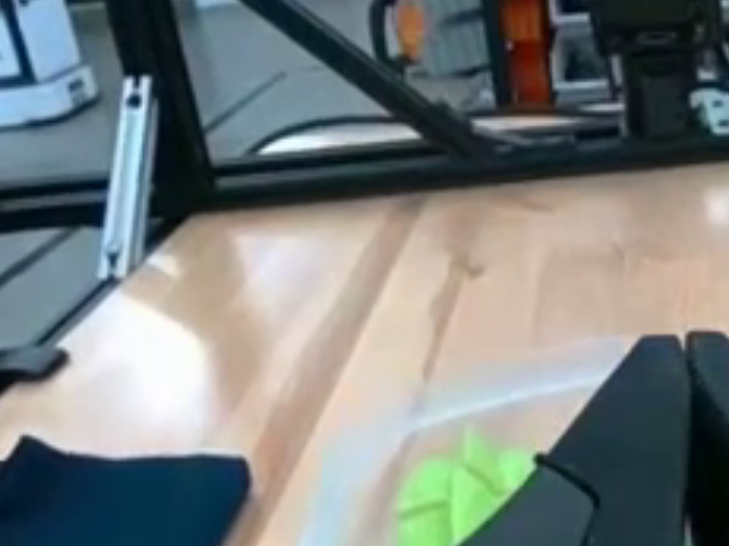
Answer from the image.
[request] Order the surface at (705, 449) and the surface at (329, 415) by distance to the camera: which is closest?
[reply] surface at (705, 449)
[request] Order the surface at (433, 285) and the surface at (149, 200) by distance to the camera: which is closest?
[reply] surface at (433, 285)
[request] Order the surface at (238, 355) and the surface at (153, 156) by distance to the camera: which is closest?
[reply] surface at (238, 355)
